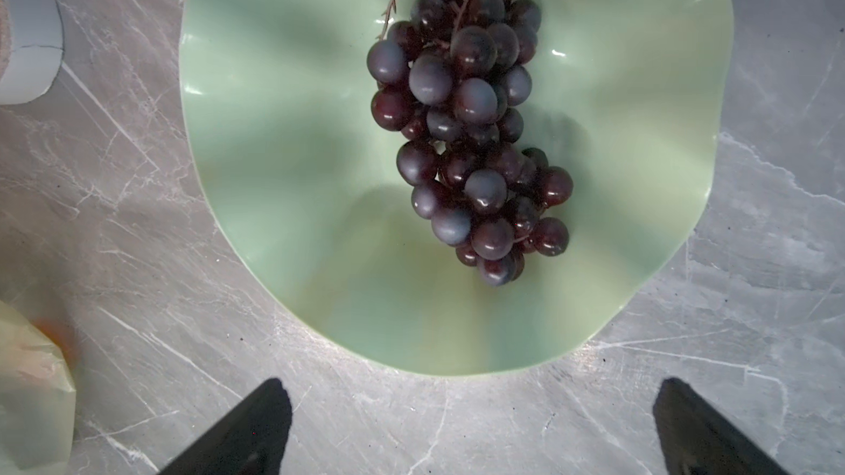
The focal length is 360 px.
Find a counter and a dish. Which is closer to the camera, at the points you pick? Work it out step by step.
Counter: at (810, 158), depth ≈ 19.9 cm
Dish: at (264, 45), depth ≈ 16.3 cm
Depths: 16.3 < 19.9
Closer to the camera: dish
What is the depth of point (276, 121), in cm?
17.8
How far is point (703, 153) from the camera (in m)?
0.15
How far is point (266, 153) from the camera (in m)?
0.18
